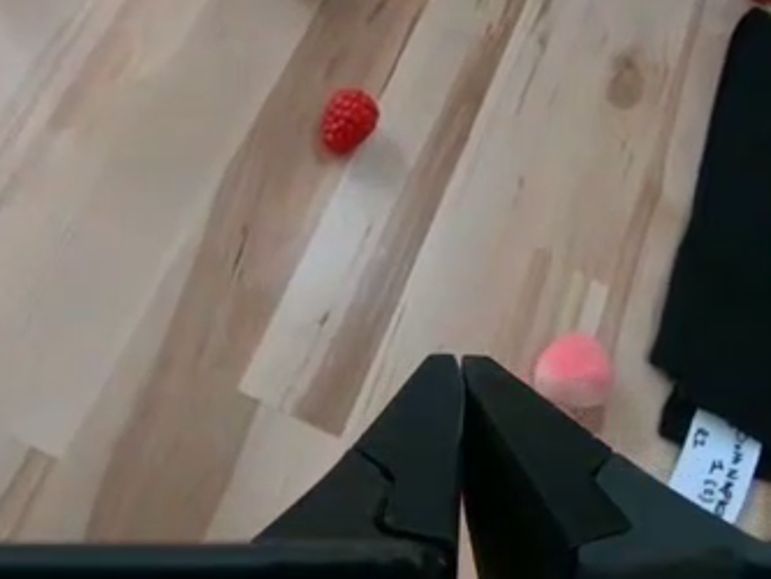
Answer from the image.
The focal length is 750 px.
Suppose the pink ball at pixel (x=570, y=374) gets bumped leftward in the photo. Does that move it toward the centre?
yes
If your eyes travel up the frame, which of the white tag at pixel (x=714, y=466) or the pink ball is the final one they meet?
the pink ball
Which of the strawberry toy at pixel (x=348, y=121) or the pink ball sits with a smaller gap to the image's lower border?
the pink ball
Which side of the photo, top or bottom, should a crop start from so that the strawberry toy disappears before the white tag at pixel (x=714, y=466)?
top
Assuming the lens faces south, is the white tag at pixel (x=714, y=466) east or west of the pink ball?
west
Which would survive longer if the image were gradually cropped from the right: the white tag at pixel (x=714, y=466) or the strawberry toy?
the strawberry toy
